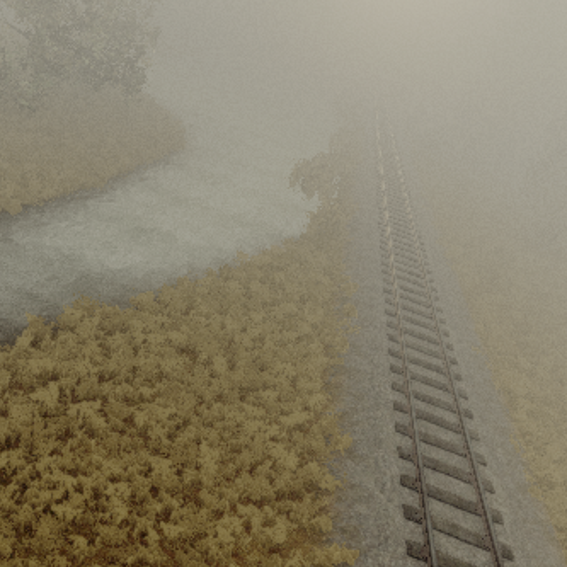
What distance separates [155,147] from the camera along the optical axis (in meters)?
32.8

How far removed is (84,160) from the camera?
25.9 metres

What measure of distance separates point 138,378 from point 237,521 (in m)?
4.67

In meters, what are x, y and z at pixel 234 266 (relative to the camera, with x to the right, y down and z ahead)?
(-2.16, -0.73, 22.57)

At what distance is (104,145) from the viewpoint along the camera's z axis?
28551 millimetres

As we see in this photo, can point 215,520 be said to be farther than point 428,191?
No

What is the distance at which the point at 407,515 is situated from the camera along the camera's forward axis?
12776mm

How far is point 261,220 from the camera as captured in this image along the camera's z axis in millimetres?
28587

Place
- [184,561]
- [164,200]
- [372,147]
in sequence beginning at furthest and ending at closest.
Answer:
[372,147]
[164,200]
[184,561]

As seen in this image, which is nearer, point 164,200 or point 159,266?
point 159,266

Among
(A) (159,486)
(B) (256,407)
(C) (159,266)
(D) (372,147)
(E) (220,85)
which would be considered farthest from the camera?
(E) (220,85)

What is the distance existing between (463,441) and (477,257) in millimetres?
18232

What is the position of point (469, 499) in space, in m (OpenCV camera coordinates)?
(4.38, 5.25, 14.01)

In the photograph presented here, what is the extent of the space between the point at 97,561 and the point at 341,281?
16012mm

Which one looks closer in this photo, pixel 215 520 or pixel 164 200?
pixel 215 520
